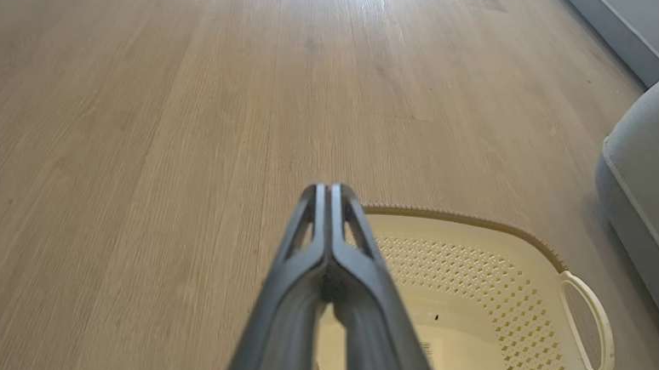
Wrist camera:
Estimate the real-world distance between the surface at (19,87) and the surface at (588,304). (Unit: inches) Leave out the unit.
35.7
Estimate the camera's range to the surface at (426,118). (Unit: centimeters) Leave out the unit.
85.5
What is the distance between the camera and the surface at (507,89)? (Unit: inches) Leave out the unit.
38.6
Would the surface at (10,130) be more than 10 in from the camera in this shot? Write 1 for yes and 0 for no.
1
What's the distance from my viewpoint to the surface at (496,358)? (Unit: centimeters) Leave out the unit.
53.6
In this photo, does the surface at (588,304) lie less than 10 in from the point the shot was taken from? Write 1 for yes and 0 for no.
0
